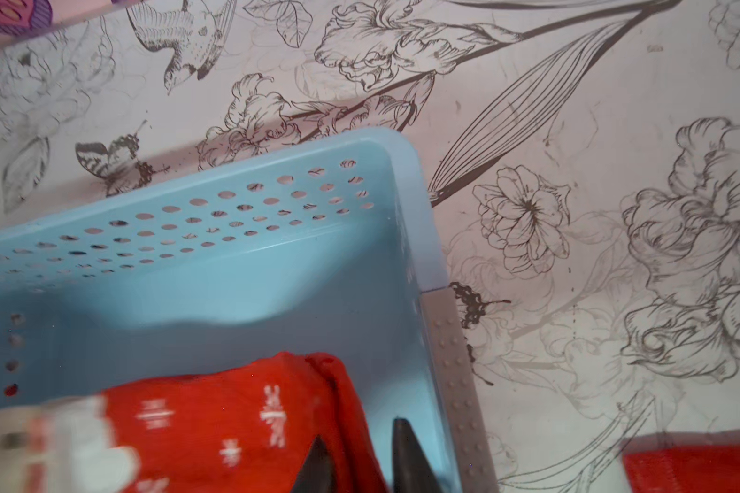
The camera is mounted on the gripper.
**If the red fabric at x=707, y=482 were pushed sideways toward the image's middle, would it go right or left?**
left

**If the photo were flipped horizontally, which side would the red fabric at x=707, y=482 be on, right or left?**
left

